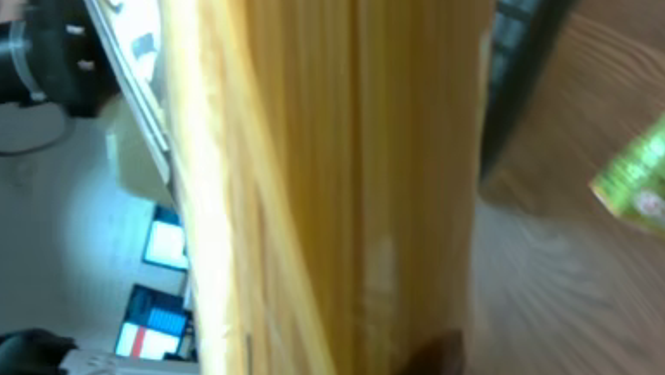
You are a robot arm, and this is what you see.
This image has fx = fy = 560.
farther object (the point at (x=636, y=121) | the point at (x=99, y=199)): The point at (x=99, y=199)
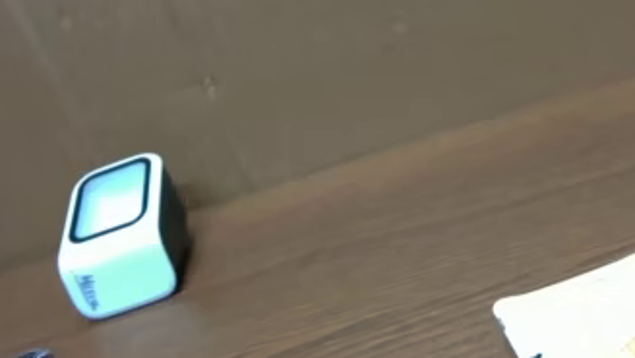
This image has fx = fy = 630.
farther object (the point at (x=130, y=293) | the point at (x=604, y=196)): The point at (x=130, y=293)
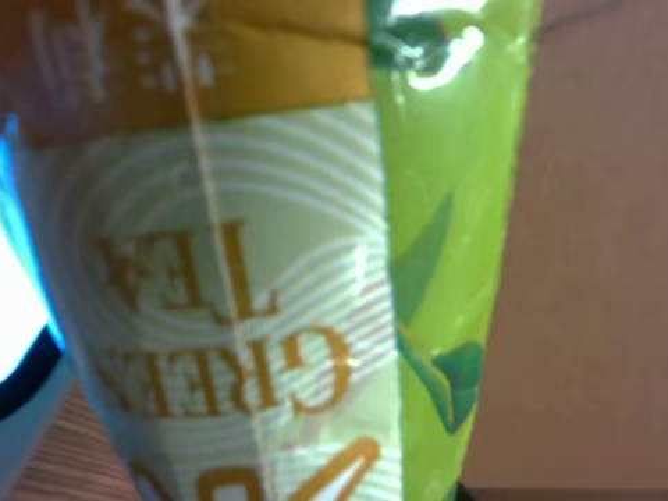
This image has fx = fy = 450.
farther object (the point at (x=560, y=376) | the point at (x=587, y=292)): The point at (x=560, y=376)
